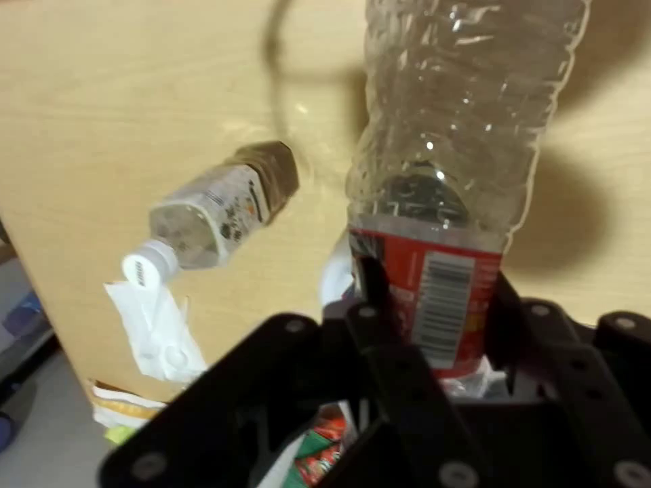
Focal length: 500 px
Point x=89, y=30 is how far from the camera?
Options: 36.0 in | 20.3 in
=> 20.3 in
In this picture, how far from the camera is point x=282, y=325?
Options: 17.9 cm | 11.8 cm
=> 11.8 cm
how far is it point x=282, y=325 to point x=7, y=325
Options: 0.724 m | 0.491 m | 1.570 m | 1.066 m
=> 1.570 m
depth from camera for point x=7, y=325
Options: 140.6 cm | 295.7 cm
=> 140.6 cm
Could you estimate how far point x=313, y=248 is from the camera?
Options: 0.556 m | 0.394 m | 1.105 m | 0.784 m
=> 0.556 m
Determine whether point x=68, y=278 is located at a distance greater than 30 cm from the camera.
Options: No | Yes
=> Yes
